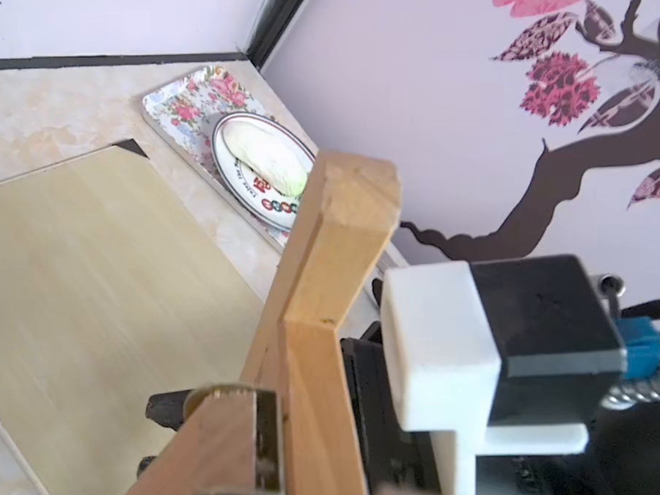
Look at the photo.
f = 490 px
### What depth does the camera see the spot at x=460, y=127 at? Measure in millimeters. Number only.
816

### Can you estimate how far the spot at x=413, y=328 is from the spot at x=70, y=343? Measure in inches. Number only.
14.0

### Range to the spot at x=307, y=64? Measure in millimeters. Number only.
911

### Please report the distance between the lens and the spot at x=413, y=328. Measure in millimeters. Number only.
126

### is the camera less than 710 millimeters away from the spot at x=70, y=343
Yep

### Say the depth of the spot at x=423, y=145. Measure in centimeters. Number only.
84.9

